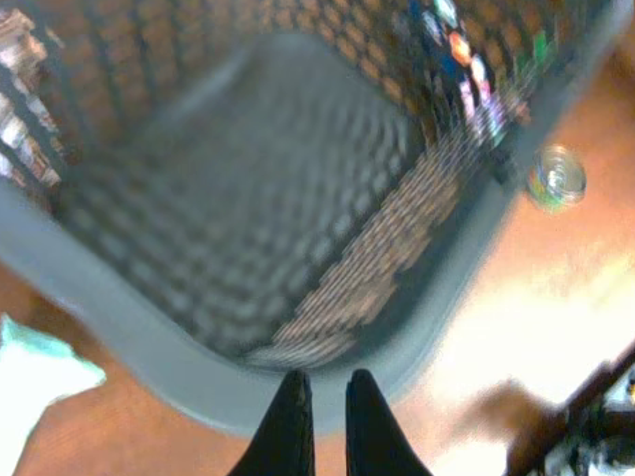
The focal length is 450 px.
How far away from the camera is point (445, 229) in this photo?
19.0cm

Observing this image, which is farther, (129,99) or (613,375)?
(613,375)

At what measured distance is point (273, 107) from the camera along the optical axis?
49.0 centimetres

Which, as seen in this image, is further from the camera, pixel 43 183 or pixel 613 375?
pixel 613 375

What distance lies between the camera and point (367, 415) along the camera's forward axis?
7.1 centimetres

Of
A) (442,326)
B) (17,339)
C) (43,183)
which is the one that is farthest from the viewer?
(43,183)

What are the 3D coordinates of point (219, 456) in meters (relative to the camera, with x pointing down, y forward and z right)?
(0.185, 0.382, -0.082)

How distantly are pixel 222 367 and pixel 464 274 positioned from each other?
9.7 centimetres

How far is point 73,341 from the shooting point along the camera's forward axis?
38.5 cm

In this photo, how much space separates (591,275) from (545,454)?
9.79 inches

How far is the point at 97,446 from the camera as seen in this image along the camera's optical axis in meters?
0.363

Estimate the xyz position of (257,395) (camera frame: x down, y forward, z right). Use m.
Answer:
(0.050, 0.143, -0.019)

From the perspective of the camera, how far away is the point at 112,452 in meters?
0.364

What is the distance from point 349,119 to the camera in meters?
0.513

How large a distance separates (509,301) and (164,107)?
1.439ft

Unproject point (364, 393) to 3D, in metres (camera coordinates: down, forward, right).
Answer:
(0.028, 0.079, 0.009)

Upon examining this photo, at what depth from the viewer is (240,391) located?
0.465 ft

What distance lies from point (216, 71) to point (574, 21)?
342 millimetres

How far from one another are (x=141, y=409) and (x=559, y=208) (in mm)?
558

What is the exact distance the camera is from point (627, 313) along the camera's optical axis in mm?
559

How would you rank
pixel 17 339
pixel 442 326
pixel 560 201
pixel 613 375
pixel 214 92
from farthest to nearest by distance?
pixel 560 201 > pixel 613 375 > pixel 214 92 > pixel 17 339 > pixel 442 326

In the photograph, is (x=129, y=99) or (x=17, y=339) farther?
(x=129, y=99)

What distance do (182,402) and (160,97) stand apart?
387mm
